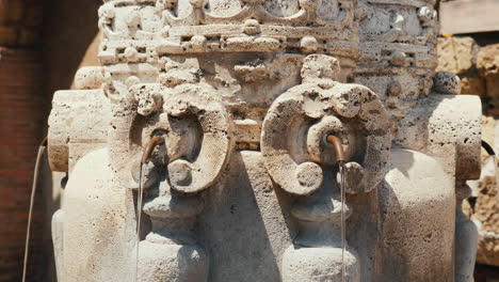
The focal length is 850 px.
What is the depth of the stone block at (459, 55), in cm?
627.0
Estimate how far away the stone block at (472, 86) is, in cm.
621.1
